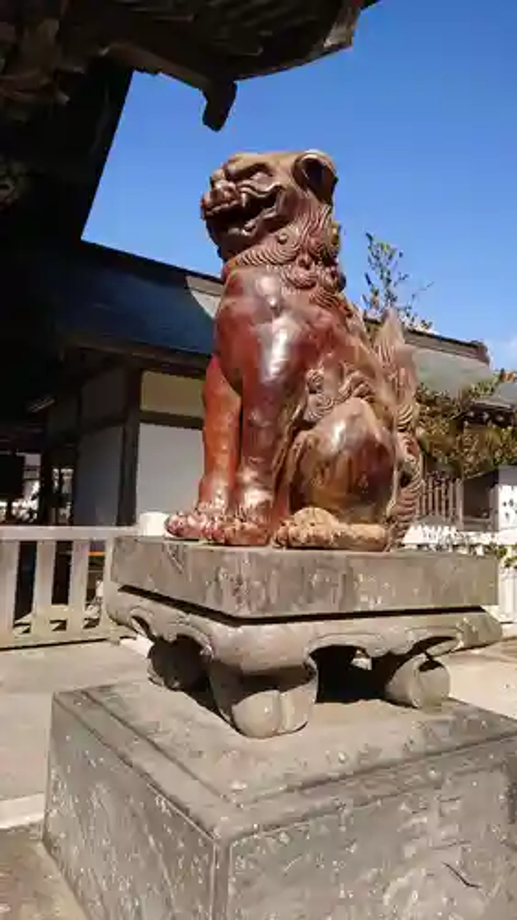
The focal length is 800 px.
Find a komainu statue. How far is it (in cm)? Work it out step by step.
Location: (297, 376)
Edge pixels: (267, 155), (322, 545)
Span in the image = √((322 − 267)² + (545 − 155)²) = 394 px
Actual span ≈ 95.5 cm
Depth = focal length × actual span / span in the image = 800 × 95.5 / 394 = 193.9 cm
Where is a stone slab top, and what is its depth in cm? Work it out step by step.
Location: (304, 580)
Edge pixels: (113, 569), (495, 587)
Span in the image = √((495 − 113)² + (587 − 569)²) = 382 px
Actual span ≈ 83.0 cm
Depth = focal length × actual span / span in the image = 800 × 83.0 / 382 = 173.8 cm
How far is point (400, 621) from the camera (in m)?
1.824
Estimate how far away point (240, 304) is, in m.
1.946
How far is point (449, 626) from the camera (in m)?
1.885
